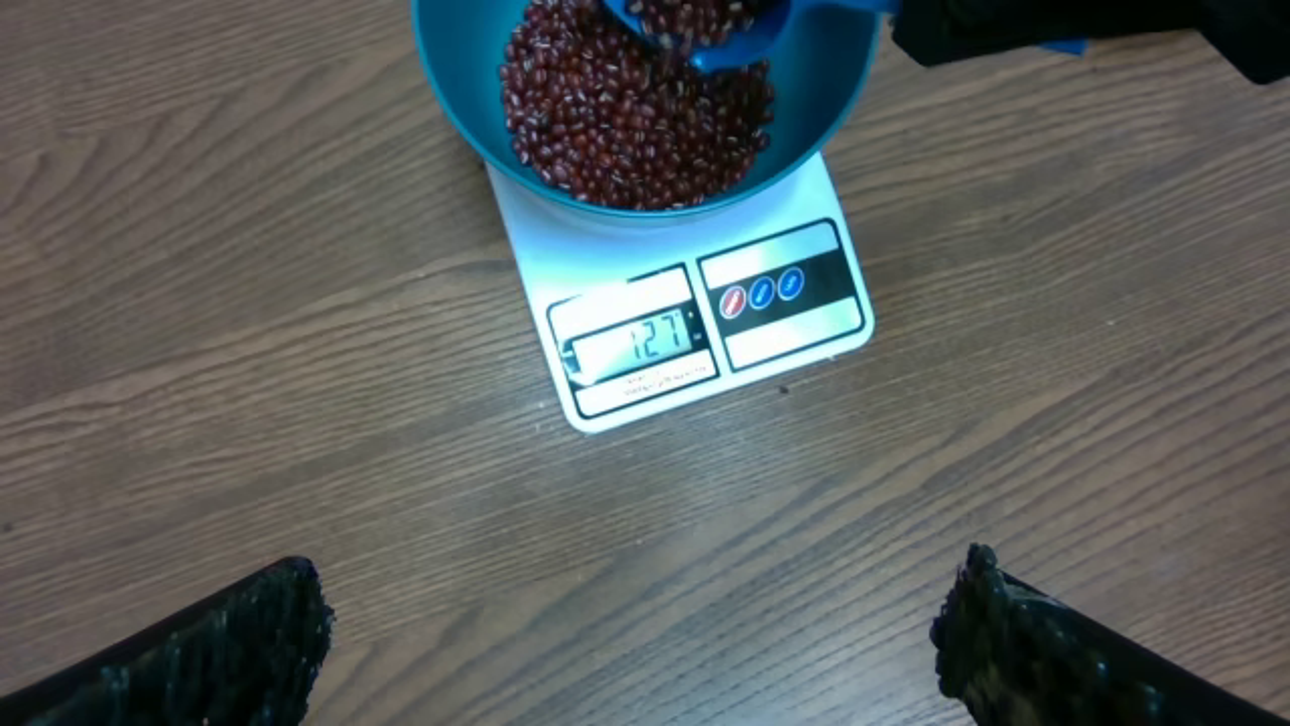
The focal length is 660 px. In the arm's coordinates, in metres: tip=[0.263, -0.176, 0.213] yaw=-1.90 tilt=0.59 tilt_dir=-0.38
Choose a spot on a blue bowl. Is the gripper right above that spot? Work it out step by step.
Blue bowl: at (821, 59)
Spot straight below the gripper: (630, 497)
Error right in the picture ≈ 0.077 m
Error up in the picture ≈ 0.182 m
Picture right, in the arm's axes = (cos(yaw), sin(yaw)) = (cos(-1.90), sin(-1.90)) = (-0.323, -0.946)
Picture up, in the arm's axes = (-sin(yaw), cos(yaw)) = (0.946, -0.323)
Move = error right × picture right + error up × picture up = 0.077 × (-0.323, -0.946) + 0.182 × (0.946, -0.323) = (0.147, -0.132) m
Target = tip + move = (0.263, -0.176) + (0.147, -0.132) = (0.410, -0.308) m
Distance to move = √(0.147² + (-0.132)²) = 0.198 m
Lined up (within 0.02 m)? 0.198 ≥ 0.02, so no
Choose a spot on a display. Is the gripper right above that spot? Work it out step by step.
Display: at (637, 343)
Spot straight below the gripper: (630, 497)
Error right in the picture ≈ 0.003 m
Error up in the picture ≈ 0.071 m
Picture right, in the arm's axes = (cos(yaw), sin(yaw)) = (cos(-1.90), sin(-1.90)) = (-0.323, -0.946)
Picture up, in the arm's axes = (-sin(yaw), cos(yaw)) = (0.946, -0.323)
Move = error right × picture right + error up × picture up = 0.003 × (-0.323, -0.946) + 0.071 × (0.946, -0.323) = (0.066, -0.026) m
Target = tip + move = (0.263, -0.176) + (0.066, -0.026) = (0.329, -0.202) m
Distance to move = √(0.066² + (-0.026)²) = 0.071 m
Lined up (within 0.02 m)? 0.071 ≥ 0.02, so no
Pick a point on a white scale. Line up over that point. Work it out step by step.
White scale: at (688, 305)
Spot straight below the gripper: (630, 497)
Error right in the picture ≈ 0.027 m
Error up in the picture ≈ 0.088 m
Picture right, in the arm's axes = (cos(yaw), sin(yaw)) = (cos(-1.90), sin(-1.90)) = (-0.323, -0.946)
Picture up, in the arm's axes = (-sin(yaw), cos(yaw)) = (0.946, -0.323)
Move = error right × picture right + error up × picture up = 0.027 × (-0.323, -0.946) + 0.088 × (0.946, -0.323) = (0.075, -0.054) m
Target = tip + move = (0.263, -0.176) + (0.075, -0.054) = (0.338, -0.230) m
Distance to move = √(0.075² + (-0.054)²) = 0.092 m
Lined up before the move (within 0.02 m)? 0.092 ≥ 0.02, so no
